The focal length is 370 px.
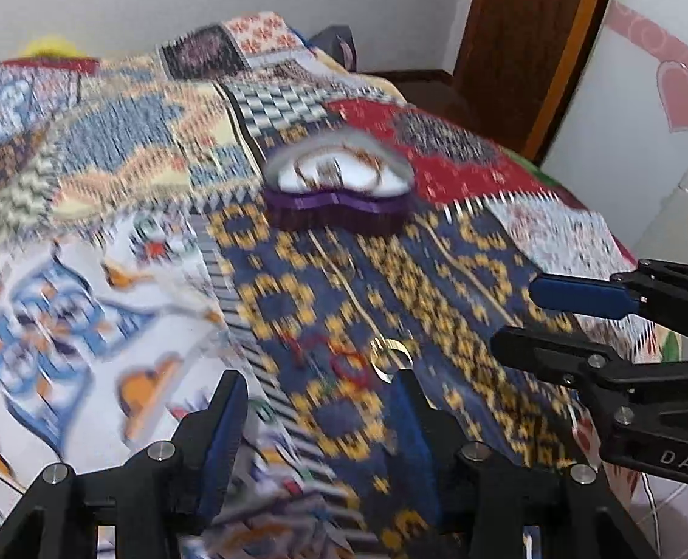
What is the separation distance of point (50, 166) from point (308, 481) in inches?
12.59

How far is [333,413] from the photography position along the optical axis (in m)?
0.16

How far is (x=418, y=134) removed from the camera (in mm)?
333

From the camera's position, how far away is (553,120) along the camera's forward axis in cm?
100.0

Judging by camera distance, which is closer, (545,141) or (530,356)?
(530,356)

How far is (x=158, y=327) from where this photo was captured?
0.16 metres

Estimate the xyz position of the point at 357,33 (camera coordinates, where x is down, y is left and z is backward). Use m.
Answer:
(-1.189, -0.082, -1.528)

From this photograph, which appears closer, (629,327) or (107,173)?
(629,327)

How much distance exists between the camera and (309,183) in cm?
23.7

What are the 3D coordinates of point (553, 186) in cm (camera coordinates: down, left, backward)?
(-9.5, -21.7, -33.3)

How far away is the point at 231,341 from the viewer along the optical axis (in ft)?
0.56

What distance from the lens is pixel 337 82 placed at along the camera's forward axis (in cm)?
52.0

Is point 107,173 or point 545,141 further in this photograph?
point 545,141

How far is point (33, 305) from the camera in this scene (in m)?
0.14

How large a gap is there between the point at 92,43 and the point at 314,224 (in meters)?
1.35

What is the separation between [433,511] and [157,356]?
0.408ft

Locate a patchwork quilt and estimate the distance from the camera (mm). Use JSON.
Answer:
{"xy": [89, 271], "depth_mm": 176}
